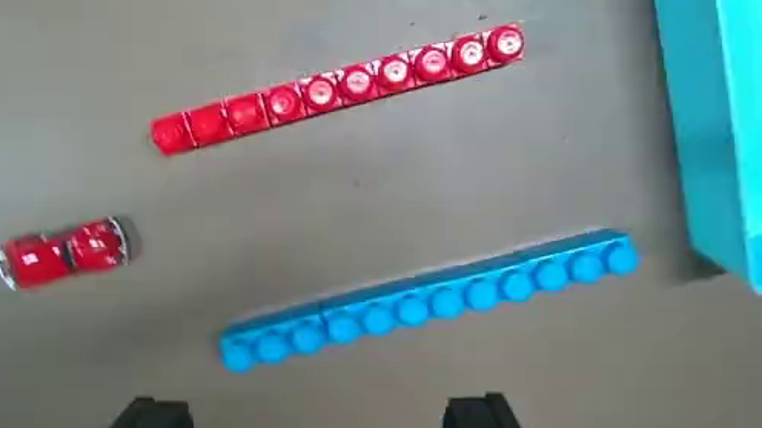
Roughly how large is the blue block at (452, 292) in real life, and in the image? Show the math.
True size ≈ 37.1 cm
Endpoints: (222, 351), (633, 247)
Apparent size = √((633 − 222)² + (351 − 247)²) = 424 px
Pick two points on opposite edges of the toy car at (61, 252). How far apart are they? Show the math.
True size ≈ 3.8 cm
Endpoints: (57, 234), (67, 275)
Apparent size = √((67 − 57)² + (275 − 234)²) = 42 px
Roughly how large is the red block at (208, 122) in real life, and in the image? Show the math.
True size ≈ 3.1 cm
Endpoints: (203, 106), (215, 143)
Apparent size = √((215 − 203)² + (143 − 106)²) = 39 px
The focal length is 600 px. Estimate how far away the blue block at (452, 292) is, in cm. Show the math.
Depth = focal length × true size / apparent size = 600 × 37.1 / 424 = 52.5 cm
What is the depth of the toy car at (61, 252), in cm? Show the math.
Depth = focal length × true size / apparent size = 600 × 3.8 / 42 = 54.3 cm
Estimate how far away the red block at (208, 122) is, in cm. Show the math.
Depth = focal length × true size / apparent size = 600 × 3.1 / 39 = 47.7 cm
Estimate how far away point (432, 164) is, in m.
0.545
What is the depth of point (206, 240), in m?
0.550
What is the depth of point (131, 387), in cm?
57.6
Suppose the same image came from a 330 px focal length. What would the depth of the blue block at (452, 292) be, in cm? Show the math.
Depth = focal length × true size / apparent size = 330 × 37.1 / 424 = 28.9 cm
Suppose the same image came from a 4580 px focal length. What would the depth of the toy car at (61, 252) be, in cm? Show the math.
Depth = focal length × true size / apparent size = 4580 × 3.8 / 42 = 414.4 cm
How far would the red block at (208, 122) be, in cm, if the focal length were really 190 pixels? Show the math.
Depth = focal length × true size / apparent size = 190 × 3.1 / 39 = 15.1 cm
